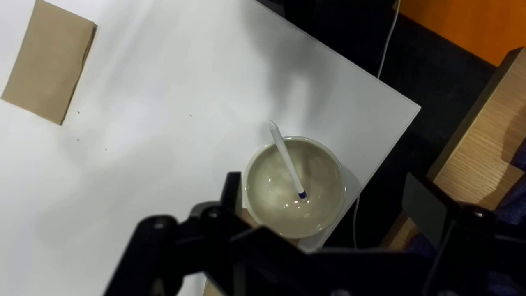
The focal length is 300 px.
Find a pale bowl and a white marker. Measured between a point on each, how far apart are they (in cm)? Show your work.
Pale bowl: pixel (263, 197), depth ≈ 42.8 cm
White marker: pixel (287, 160), depth ≈ 40.2 cm
Offset across the image ≈ 6.2 cm
Depth offset = 42.8 − 40.2 = 2.6 cm
Distance = √(offset across the image² + depth offset²) = √(6.2² + 2.6²) = 6.7 cm
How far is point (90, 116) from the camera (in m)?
0.453
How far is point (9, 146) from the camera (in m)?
0.466
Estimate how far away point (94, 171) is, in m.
0.461
